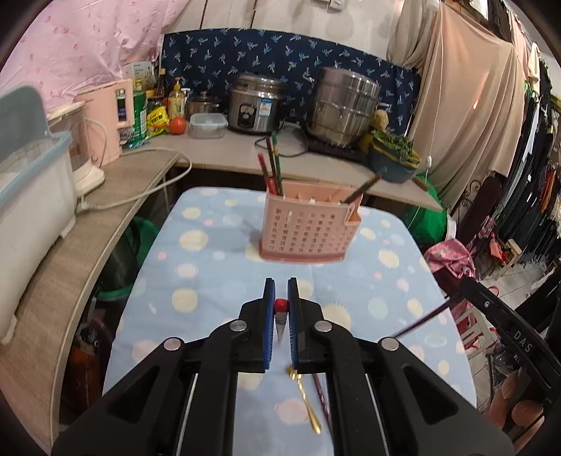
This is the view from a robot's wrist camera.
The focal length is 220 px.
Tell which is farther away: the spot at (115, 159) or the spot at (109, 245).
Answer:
Of the spot at (115, 159) and the spot at (109, 245), the more distant from the viewpoint is the spot at (115, 159).
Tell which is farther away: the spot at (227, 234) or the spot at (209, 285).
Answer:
Of the spot at (227, 234) and the spot at (209, 285), the more distant from the viewpoint is the spot at (227, 234).
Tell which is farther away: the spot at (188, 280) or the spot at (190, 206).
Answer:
Of the spot at (188, 280) and the spot at (190, 206), the more distant from the viewpoint is the spot at (190, 206).
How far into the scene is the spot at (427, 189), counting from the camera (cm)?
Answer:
The camera's distance to the spot at (427, 189) comes out to 85.6 cm.
